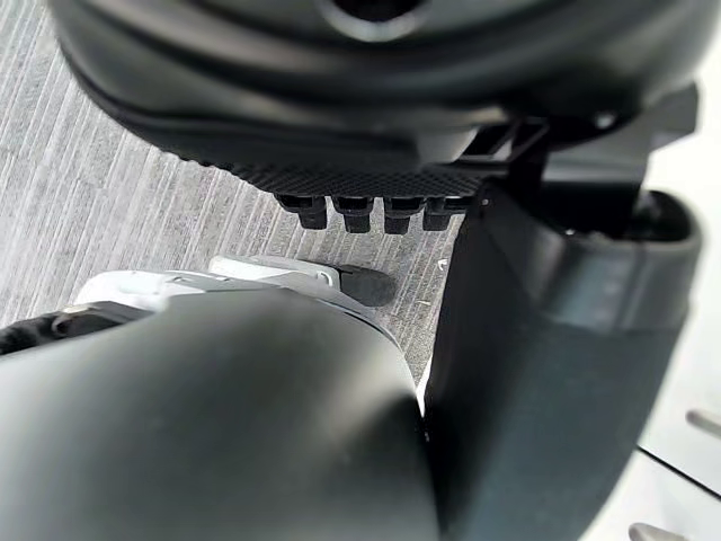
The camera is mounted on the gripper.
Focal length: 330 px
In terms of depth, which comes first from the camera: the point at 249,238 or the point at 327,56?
the point at 327,56
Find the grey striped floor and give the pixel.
101,191
